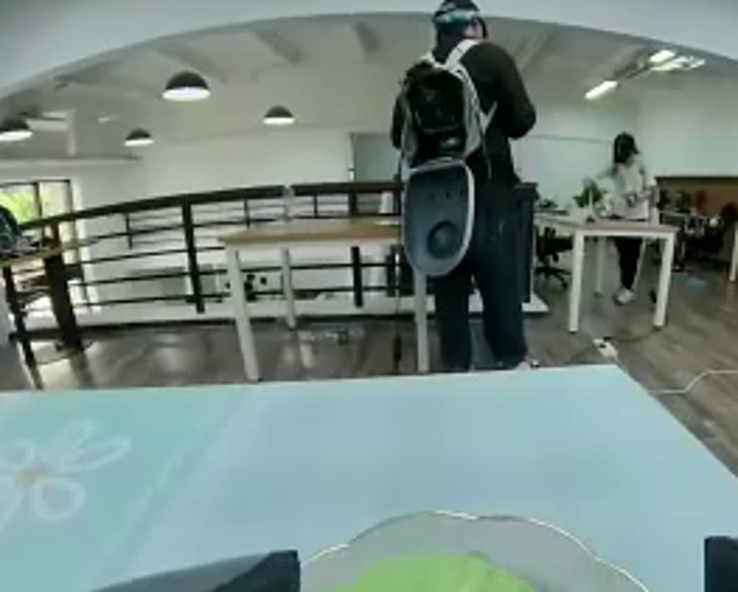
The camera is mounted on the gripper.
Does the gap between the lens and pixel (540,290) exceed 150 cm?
Yes

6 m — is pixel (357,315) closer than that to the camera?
Yes

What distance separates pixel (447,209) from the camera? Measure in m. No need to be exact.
1.65

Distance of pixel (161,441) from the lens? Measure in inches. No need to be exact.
13

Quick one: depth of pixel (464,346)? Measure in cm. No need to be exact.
195

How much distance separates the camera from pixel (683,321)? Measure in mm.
2631

